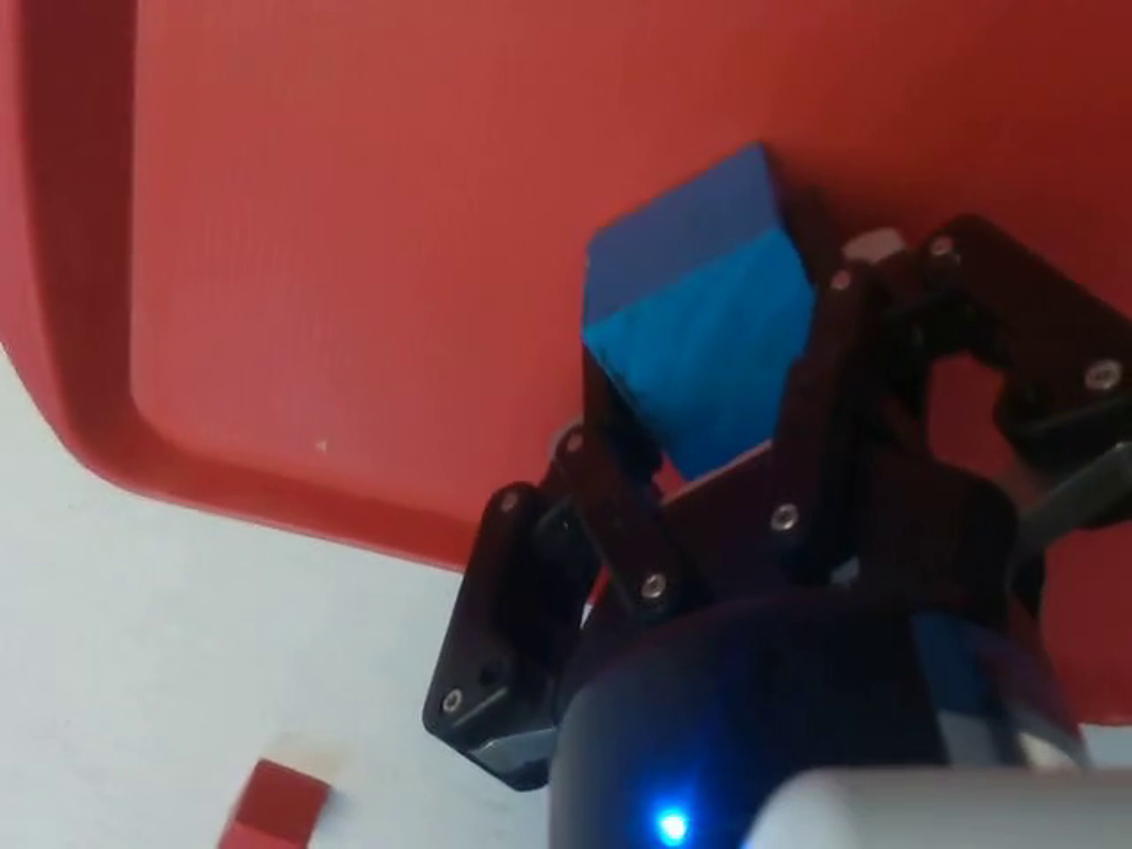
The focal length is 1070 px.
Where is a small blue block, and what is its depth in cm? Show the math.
Location: (697, 308)
Endpoints: (610, 376), (802, 269)
Span in pixels = √((802 − 610)² + (376 − 269)²) = 220 px
Actual span ≈ 4.6 cm
Depth = focal length × actual span ÷ span in pixels = 1070 × 4.6 ÷ 220 = 22.4 cm
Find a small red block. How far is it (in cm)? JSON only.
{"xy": [280, 803], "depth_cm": 40.7}
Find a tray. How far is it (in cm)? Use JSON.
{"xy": [296, 225], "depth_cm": 27.8}
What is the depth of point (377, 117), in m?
0.26
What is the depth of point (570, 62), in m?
0.25
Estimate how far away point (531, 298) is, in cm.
28.4
